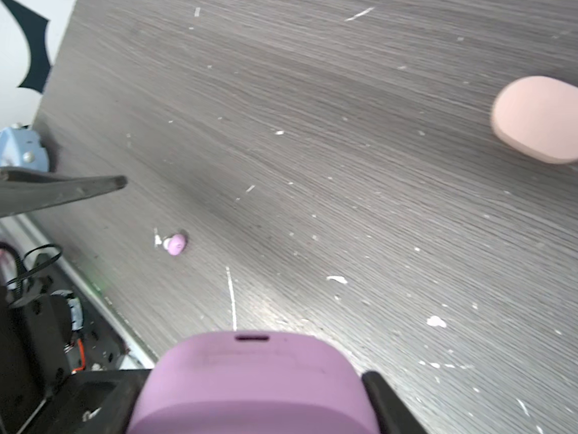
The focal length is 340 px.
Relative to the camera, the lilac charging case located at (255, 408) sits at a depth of 7.1 centimeters.
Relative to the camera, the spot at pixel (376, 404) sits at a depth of 8.9 centimeters.
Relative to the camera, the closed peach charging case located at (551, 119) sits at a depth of 22.3 centimeters.
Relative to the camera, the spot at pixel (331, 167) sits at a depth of 29.9 centimeters.
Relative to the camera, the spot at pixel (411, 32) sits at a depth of 27.8 centimeters.
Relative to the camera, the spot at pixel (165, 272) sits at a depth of 36.7 centimeters.
